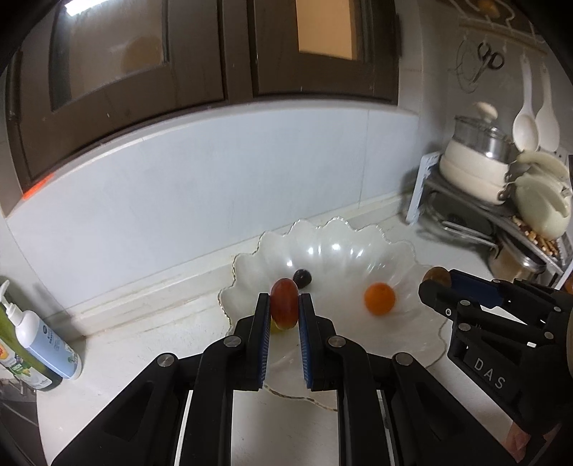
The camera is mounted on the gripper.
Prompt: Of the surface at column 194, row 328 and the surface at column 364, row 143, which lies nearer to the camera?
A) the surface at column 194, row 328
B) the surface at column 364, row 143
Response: A

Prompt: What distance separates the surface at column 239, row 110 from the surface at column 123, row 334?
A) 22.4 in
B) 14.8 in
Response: B

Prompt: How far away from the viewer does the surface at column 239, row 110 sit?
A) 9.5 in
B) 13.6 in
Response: A

